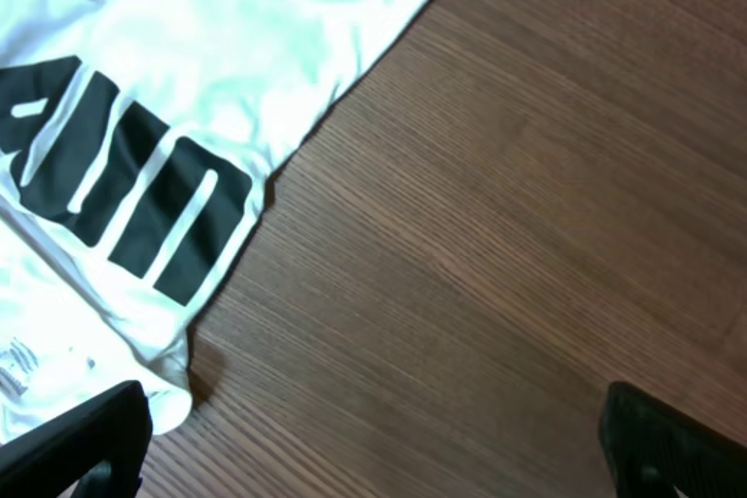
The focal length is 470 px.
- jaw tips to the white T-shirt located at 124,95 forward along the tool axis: 18.1cm
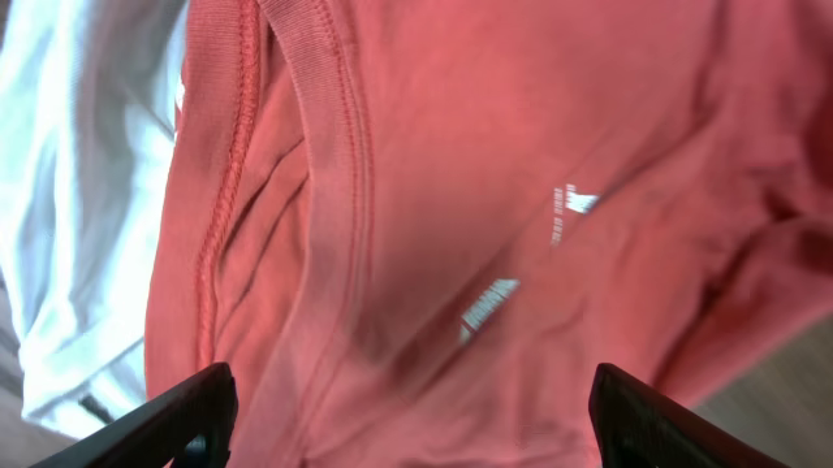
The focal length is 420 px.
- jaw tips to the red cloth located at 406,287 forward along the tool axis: 5.6cm
